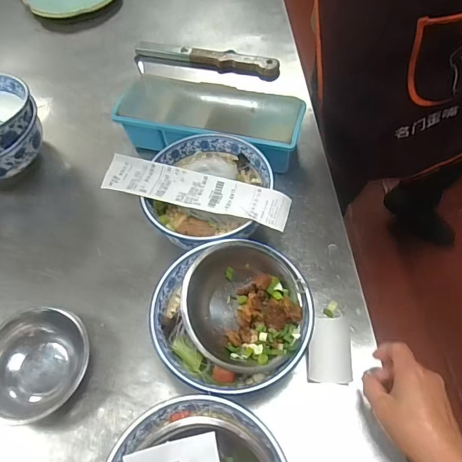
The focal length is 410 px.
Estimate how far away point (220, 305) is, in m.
0.41
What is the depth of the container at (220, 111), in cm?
65.0
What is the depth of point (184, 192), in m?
0.53
